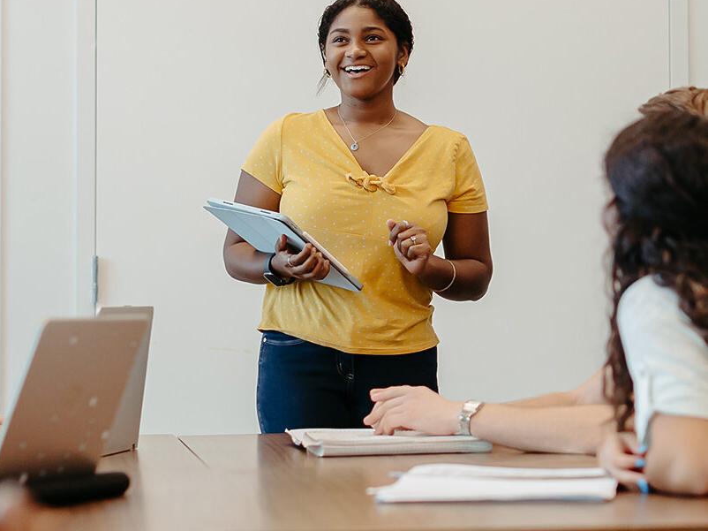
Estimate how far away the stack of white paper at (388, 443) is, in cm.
359.6
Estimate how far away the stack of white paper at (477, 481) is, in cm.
279.4
